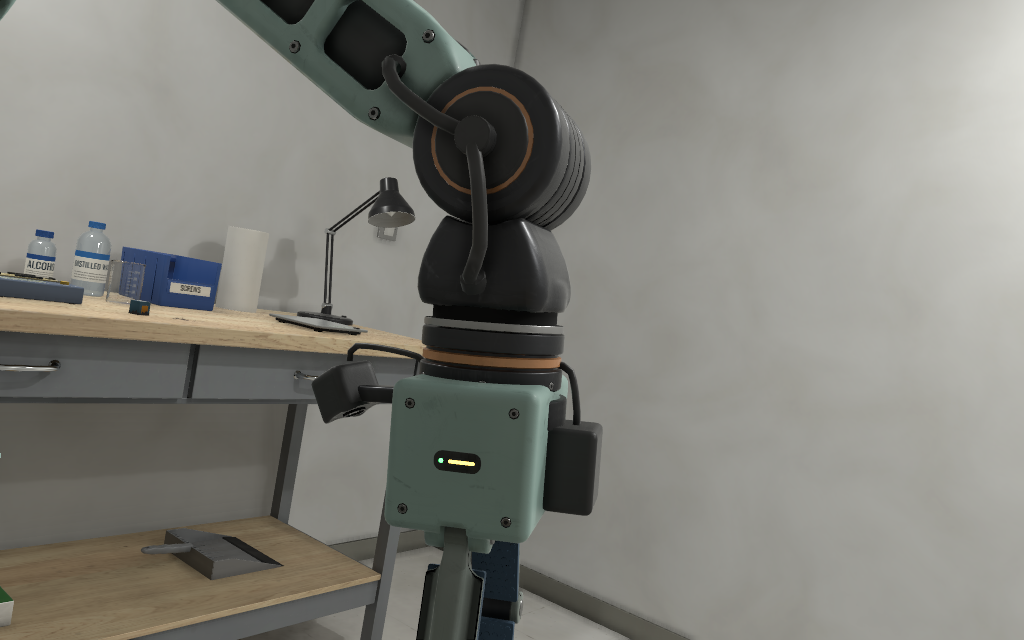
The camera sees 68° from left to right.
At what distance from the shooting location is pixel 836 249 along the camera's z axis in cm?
229.8

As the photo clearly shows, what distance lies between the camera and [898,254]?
219.1 cm

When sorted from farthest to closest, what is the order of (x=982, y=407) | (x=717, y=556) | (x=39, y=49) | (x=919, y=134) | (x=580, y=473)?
(x=717, y=556)
(x=919, y=134)
(x=982, y=407)
(x=39, y=49)
(x=580, y=473)

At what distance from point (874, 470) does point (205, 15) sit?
89.68 inches

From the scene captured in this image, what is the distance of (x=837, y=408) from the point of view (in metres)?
2.256

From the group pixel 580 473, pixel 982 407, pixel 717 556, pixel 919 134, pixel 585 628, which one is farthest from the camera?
pixel 585 628

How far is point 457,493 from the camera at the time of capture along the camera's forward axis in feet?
0.978

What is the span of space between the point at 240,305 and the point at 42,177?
1.845 ft

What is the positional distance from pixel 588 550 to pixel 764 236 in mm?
1247

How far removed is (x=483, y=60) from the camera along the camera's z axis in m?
3.006

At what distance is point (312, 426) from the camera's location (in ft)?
8.606

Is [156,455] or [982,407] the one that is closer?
[982,407]

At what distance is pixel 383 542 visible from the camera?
213.6 cm

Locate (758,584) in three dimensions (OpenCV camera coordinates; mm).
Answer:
(758, 814, 2352)

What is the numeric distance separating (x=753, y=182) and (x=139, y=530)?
7.049ft

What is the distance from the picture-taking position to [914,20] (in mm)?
2220

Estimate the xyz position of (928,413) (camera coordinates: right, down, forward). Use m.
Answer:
(1.149, 0.258, 2.109)

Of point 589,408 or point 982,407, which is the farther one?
point 589,408

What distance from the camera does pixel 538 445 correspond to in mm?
301

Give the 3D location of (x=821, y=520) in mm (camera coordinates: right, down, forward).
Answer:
(913, 592, 2256)

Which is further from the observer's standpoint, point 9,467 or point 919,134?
point 919,134

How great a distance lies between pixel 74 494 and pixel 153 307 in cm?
65.6

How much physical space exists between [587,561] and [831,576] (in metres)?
0.839
